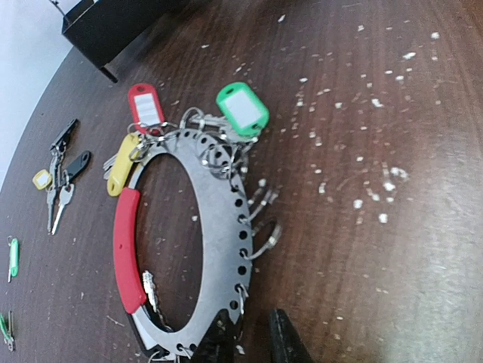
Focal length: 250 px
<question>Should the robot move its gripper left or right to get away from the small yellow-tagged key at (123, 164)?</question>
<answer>right</answer>
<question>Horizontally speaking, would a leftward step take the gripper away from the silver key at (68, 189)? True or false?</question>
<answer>False.</answer>
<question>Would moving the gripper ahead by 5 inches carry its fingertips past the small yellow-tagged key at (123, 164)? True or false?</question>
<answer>True.</answer>
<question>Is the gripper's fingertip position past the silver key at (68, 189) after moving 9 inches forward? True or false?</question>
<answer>True.</answer>
